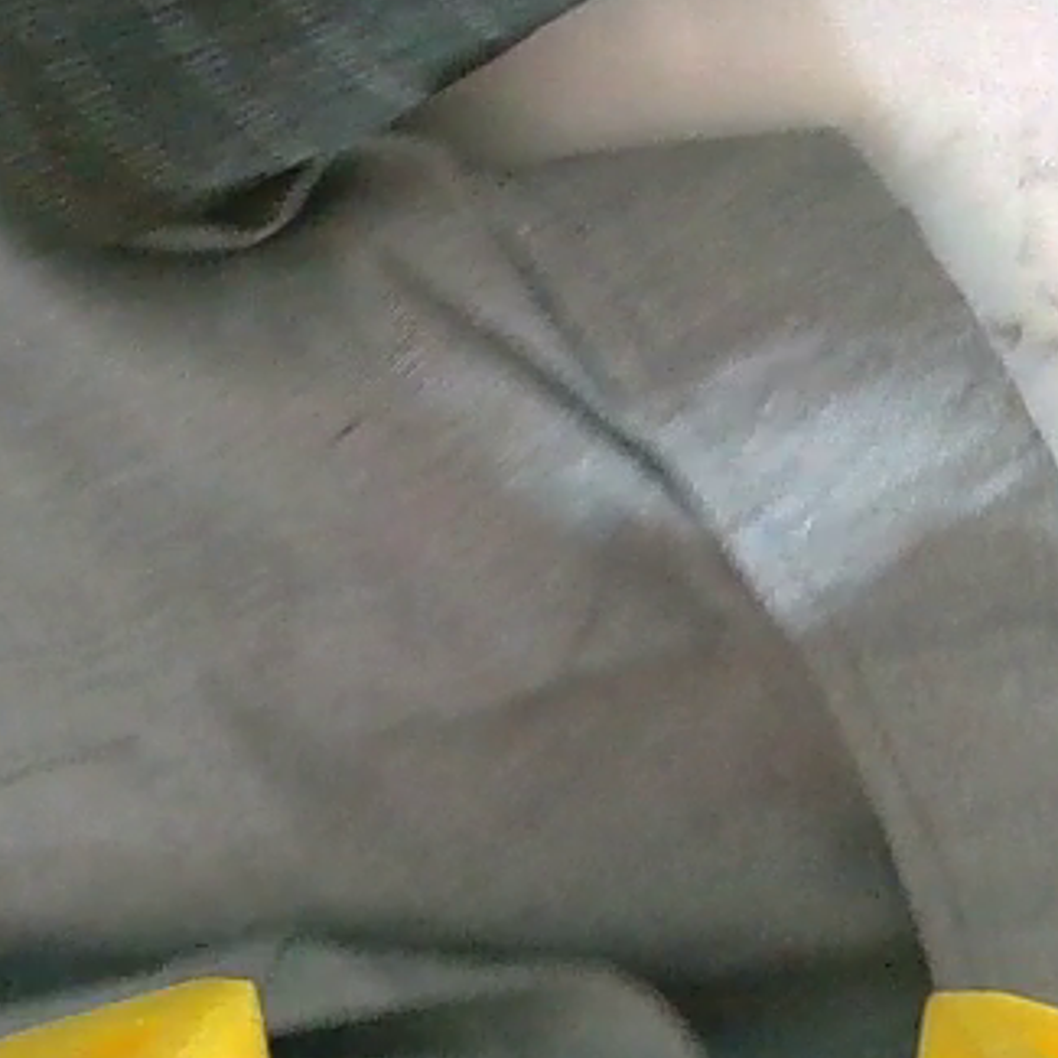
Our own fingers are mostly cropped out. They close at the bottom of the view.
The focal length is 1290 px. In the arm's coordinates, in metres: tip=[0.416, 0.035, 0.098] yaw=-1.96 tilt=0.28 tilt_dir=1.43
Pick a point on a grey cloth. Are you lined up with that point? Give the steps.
Grey cloth: pixel (525, 620)
Where the gripper would land: (758, 587)
Gap right in the picture ~ -0.035 m
Gap up in the picture ~ -0.019 m
Picture right, in the arm's axes = (cos(yaw), sin(yaw)) = (cos(-1.96), sin(-1.96)) = (-0.379, -0.925)
Picture up, in the arm's axes = (-sin(yaw), cos(yaw)) = (0.925, -0.379)
Move = gap right * picture right + gap up * picture up = -0.035 * (-0.379, -0.925) + (-0.019) * (0.925, -0.379) = (-0.004, 0.040) m
Goal = tip + move = (0.416, 0.035) + (-0.004, 0.040) = (0.412, 0.075) m
Length of the move = sqrt((-0.004)**2 + 0.040**2) = 0.040 m
Lined up (within 0.02 m)? 0.040 >= 0.02, so no
